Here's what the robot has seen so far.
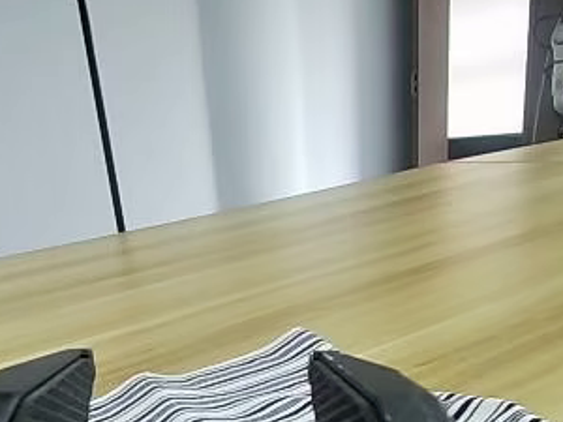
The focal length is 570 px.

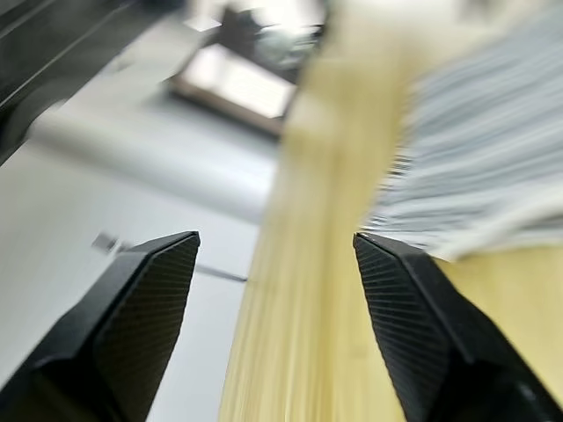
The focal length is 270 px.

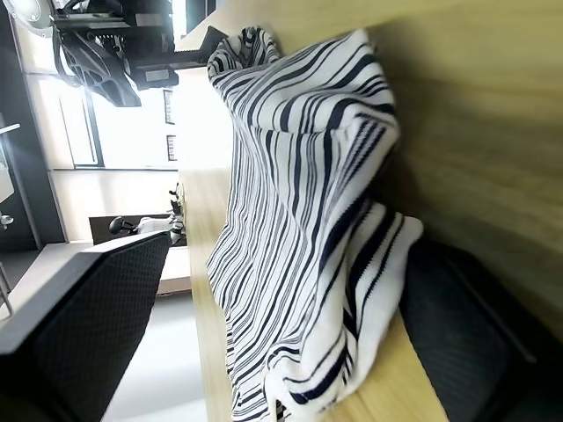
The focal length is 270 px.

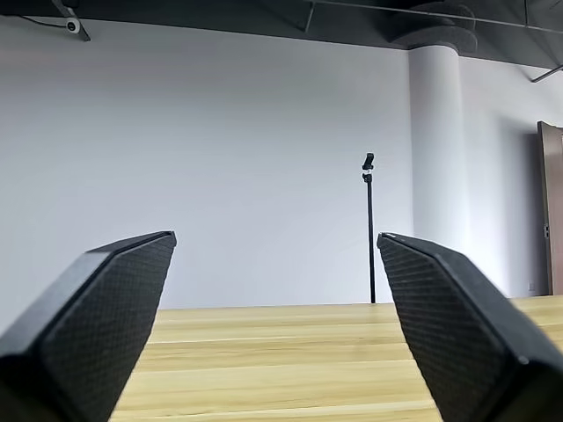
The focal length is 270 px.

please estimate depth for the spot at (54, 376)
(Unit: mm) 47 millimetres
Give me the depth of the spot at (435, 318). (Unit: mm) 68 millimetres
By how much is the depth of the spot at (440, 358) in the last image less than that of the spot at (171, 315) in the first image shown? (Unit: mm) 438 millimetres
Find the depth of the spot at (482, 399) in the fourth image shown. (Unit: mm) 52 millimetres
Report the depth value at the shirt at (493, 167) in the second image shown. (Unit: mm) 220 millimetres
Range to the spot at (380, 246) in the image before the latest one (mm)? 87 millimetres
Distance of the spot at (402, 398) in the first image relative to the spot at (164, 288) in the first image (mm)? 552 millimetres
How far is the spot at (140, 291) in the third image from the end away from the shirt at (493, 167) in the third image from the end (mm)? 268 millimetres
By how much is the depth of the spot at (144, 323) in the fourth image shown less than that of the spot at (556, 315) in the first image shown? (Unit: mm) 350 millimetres
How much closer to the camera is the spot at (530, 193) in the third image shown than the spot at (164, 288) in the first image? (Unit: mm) 535 millimetres
